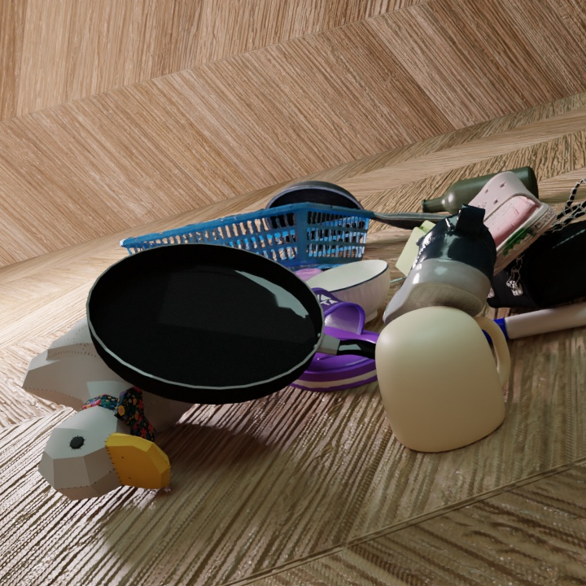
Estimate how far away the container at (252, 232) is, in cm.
124.5
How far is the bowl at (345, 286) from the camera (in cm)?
96.2
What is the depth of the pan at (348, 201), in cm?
133.7
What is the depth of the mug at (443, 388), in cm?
61.9
